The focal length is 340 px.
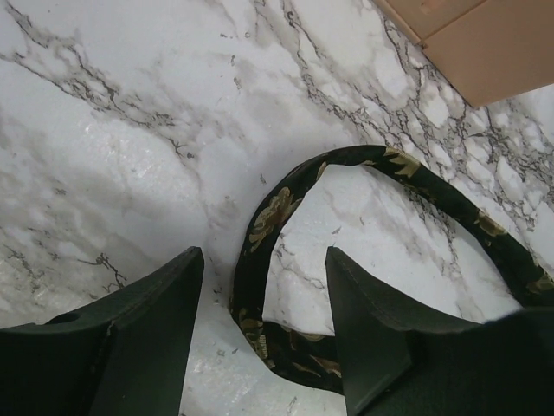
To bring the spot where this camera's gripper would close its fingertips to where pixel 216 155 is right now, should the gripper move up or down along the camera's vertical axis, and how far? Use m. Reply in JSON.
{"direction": "up", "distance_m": 0.049}

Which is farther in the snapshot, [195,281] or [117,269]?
[117,269]

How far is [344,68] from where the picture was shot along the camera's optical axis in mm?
211

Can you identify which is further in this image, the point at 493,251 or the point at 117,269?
the point at 493,251

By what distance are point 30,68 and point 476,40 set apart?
242 mm

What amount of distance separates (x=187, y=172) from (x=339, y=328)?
0.351 feet

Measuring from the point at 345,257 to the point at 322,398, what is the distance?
0.121m

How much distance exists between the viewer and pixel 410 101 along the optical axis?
0.230 meters

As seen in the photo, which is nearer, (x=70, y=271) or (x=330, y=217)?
(x=70, y=271)

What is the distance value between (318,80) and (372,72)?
4.1 cm

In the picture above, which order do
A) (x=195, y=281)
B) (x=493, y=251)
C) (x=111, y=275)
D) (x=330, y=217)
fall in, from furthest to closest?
(x=493, y=251)
(x=330, y=217)
(x=111, y=275)
(x=195, y=281)

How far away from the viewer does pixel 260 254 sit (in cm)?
16.3

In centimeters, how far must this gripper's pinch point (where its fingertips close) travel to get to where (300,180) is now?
4.3

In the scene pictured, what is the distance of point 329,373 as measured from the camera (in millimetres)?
176

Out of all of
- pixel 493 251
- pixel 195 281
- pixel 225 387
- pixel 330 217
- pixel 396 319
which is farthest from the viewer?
pixel 493 251

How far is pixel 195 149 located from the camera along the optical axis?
17.7cm

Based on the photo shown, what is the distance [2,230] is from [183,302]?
0.305 ft

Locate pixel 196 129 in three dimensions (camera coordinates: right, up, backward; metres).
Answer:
(-0.044, 0.043, -0.177)

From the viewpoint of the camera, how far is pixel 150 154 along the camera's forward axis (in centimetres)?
16.8

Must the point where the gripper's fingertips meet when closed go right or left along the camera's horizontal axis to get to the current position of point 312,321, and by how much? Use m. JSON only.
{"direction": "right", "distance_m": 0.026}

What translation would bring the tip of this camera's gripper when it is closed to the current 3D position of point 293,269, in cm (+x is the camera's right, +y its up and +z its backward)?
(1.5, -1.5, -4.8)

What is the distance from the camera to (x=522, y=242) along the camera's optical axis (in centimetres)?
27.3

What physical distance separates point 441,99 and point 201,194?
0.600ft

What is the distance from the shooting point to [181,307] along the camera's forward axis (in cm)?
11.8

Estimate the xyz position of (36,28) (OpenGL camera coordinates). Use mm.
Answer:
(-109, 82, -151)

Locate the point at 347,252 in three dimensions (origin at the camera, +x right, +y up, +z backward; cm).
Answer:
(4.2, -2.5, -21.1)

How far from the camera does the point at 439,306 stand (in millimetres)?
239
